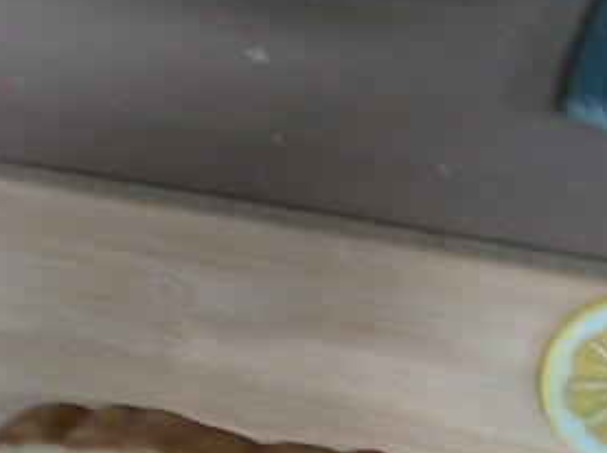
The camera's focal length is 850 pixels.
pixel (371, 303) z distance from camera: 0.255 meters
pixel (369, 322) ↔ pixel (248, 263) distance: 0.040 meters
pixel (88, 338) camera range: 0.276 meters
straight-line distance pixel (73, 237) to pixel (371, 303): 0.094 meters
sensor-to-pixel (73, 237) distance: 0.261 meters
